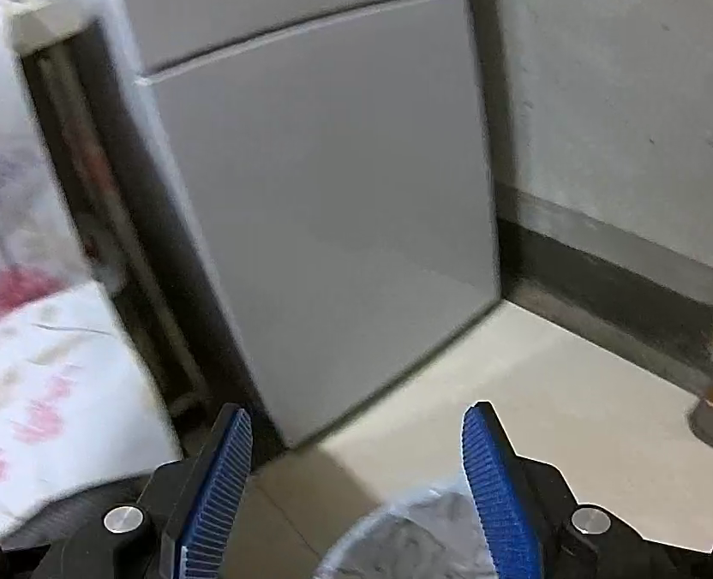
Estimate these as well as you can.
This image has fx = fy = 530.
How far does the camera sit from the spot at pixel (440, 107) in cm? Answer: Roughly 74.4 centimetres.
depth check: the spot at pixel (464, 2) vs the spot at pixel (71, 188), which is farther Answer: The spot at pixel (71, 188).
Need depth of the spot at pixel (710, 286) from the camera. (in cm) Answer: Roughly 70.3 centimetres.
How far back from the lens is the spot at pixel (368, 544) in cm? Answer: Roughly 39.7 centimetres.
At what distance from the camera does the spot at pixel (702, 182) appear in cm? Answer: Roughly 63.9 centimetres.
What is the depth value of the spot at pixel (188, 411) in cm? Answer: Roughly 86.9 centimetres.
